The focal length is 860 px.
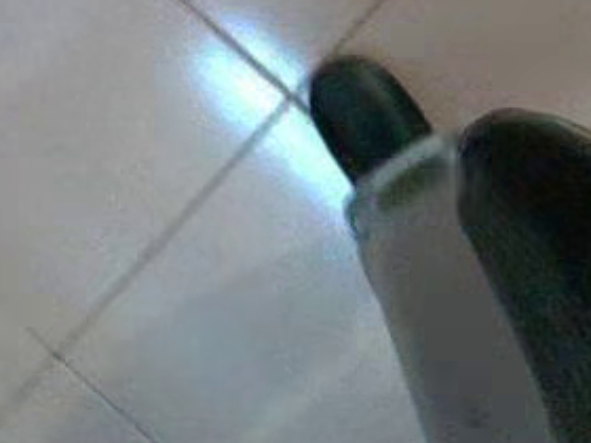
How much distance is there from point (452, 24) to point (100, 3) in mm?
259

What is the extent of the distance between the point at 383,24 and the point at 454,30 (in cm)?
5.0

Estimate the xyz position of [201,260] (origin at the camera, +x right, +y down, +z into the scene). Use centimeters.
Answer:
(-7.6, 3.1, 68.2)

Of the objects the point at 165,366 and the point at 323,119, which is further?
the point at 165,366

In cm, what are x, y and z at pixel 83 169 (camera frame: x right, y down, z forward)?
(-16.9, -4.0, 66.5)

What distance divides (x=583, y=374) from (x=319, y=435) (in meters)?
0.651

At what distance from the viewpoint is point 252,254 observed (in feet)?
2.226

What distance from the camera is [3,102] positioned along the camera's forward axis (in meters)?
0.650

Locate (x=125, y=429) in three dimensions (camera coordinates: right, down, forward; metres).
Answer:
(-0.145, 0.176, 0.733)

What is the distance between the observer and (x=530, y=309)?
0.097m

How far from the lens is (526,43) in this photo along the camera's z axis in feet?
2.027

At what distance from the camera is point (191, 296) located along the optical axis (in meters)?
0.692

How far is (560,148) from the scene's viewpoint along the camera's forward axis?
9.6cm

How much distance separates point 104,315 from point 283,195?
182 millimetres

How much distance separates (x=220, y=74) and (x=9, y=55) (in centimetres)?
16.9

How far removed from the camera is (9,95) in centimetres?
64.9

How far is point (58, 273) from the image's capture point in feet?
2.275

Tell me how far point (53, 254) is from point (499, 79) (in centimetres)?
37.0

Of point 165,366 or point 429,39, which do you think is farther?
point 165,366

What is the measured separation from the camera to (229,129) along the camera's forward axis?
0.649 metres
